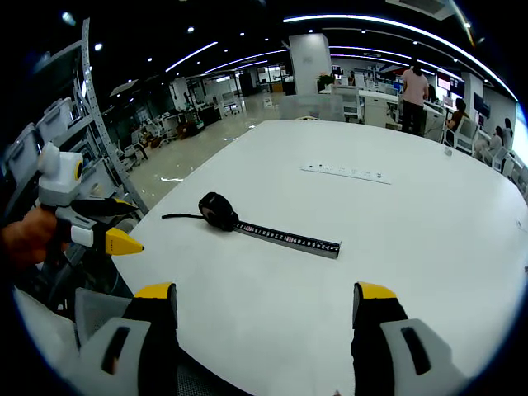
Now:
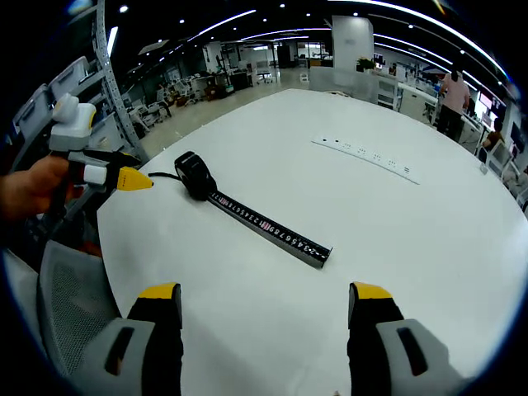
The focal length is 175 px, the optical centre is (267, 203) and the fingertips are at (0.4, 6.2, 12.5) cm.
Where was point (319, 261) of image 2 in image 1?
[335, 253]
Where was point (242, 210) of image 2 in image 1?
[267, 232]
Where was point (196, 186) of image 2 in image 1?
[222, 220]
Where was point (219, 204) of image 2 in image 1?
[245, 231]
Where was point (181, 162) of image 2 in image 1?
[208, 202]
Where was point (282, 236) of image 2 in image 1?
[304, 243]
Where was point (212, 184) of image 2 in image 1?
[235, 216]
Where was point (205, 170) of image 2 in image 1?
[228, 206]
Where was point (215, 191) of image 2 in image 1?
[239, 222]
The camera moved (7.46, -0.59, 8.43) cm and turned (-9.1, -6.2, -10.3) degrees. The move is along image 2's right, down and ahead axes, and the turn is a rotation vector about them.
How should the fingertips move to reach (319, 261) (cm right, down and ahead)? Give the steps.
Same point in image 1: (335, 253)
Lens distortion: too large to triangulate
Depth by eye ≈ 20.5 cm
Right of the camera ≈ 6.6 cm
Down from the camera ≈ 7.3 cm
From the fingertips = (right, down, depth) − fingertips = (6.6, 7.3, 20.5) − (0.4, 6.2, 12.5) = (6.2, 1.1, 8.0) cm
Between the fingers? no
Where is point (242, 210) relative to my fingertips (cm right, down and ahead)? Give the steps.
Same point in image 1: (267, 232)
Lens distortion: small
With the camera's turn undone = (267, 232) rotated by (9.1, 6.2, 10.3) degrees = (283, 205)
Shift in x = 283 − 242 = 41 px
Pixels from centre = 283 − 267 = 16 px
Depth = (focal length × move right − pixels from centre × move ahead) ÷ shift = (175 × 7.46 − 16 × 8.43) ÷ 41 = (1305.5 − 134.88) ÷ 41 = 1170.62 ÷ 41 = 28.6 cm
Right of the camera = (x − centre x) × depth ÷ focal length = (242 − 267) × 28.6 ÷ 175 = -4.1 cm
Down from the camera = (y − centre y) × depth ÷ focal length = (210 − 203) × 28.6 ÷ 175 = 1.1 cm
From the fingertips = (right, down, depth) − fingertips = (-4.1, 1.1, 28.6) − (0.4, 6.2, 12.5) = (-4.5, -5.1, 16.1) cm
Between the fingers? no
